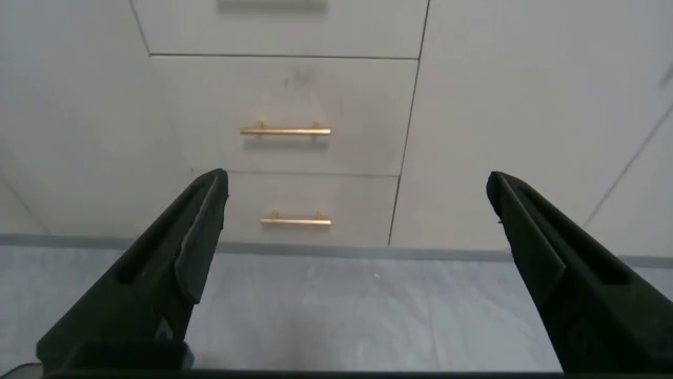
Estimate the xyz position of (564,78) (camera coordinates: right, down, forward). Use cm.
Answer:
(35.2, -16.8, 52.2)

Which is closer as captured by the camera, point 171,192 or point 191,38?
point 191,38

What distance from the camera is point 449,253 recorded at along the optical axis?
2.888ft

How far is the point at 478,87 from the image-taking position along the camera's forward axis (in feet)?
1.773

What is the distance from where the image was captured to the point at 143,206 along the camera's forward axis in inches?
30.37

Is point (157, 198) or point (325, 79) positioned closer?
point (325, 79)

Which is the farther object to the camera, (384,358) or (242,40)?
(384,358)

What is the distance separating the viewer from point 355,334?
73.6 cm

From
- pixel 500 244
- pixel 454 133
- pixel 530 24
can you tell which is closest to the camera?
pixel 530 24

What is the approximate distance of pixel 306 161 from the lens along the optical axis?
659 mm

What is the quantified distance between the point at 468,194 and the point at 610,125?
0.259 metres

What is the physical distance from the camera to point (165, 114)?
0.598m

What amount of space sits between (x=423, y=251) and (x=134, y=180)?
0.691 m

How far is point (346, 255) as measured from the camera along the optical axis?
882 millimetres

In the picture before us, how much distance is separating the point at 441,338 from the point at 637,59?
599mm

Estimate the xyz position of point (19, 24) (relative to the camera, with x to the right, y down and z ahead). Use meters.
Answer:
(-0.460, -0.239, 0.501)

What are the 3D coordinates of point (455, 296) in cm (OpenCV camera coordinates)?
(28.4, 25.3, 80.1)

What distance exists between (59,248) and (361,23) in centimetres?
94.9

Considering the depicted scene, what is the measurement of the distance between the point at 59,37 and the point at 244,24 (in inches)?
11.21

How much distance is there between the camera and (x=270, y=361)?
697 millimetres

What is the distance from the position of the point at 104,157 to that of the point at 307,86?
0.440m

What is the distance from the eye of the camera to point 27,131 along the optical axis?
0.637m

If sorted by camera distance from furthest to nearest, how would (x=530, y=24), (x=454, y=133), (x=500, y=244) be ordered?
(x=500, y=244), (x=454, y=133), (x=530, y=24)
